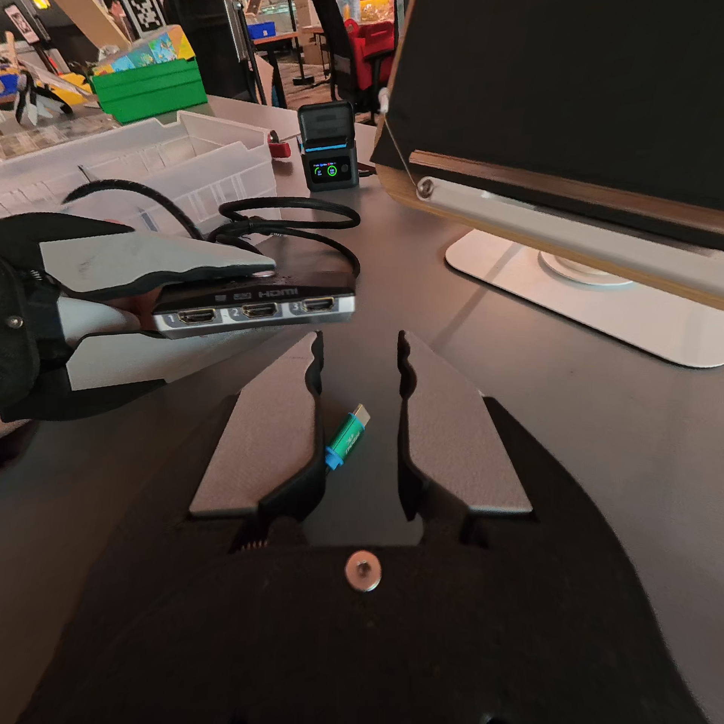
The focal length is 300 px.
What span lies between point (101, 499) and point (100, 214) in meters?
0.220

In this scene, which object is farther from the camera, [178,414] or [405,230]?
[405,230]

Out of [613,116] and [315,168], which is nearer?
[613,116]

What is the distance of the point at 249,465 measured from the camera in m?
0.071

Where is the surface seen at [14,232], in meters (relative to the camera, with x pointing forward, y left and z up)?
(0.136, 0.156, 0.058)

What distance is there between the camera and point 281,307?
138 millimetres

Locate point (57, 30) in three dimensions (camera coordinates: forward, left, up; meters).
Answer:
(3.310, 3.319, 3.610)

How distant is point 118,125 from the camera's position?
85.9 centimetres

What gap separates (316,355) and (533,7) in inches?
8.60

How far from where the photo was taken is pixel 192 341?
0.495 ft

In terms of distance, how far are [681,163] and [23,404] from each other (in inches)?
12.58

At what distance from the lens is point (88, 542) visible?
0.173 meters

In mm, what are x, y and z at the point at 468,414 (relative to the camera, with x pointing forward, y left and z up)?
(87, -31, -15)

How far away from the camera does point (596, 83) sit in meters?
0.149

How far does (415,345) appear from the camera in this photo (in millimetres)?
120

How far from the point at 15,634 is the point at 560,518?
24.9 cm

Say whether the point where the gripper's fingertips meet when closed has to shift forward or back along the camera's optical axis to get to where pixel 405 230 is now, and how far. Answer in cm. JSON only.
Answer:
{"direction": "forward", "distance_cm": 20.3}

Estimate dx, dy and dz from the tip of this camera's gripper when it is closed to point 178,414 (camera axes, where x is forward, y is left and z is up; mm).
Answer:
(70, 134, -53)

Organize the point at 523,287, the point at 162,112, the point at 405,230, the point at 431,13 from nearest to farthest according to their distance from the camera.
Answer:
the point at 431,13
the point at 523,287
the point at 405,230
the point at 162,112

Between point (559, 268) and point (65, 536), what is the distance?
15.95 inches

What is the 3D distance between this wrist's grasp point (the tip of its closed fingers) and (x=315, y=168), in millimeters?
373

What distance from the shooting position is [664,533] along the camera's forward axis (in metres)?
0.149

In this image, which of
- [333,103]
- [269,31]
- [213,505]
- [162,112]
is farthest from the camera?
[269,31]

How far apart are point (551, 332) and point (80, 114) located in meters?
1.555

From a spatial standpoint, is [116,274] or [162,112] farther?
[162,112]

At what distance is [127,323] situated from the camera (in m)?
0.180

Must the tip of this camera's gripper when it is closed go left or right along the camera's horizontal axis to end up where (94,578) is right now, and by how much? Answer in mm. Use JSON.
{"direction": "left", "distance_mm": 45}
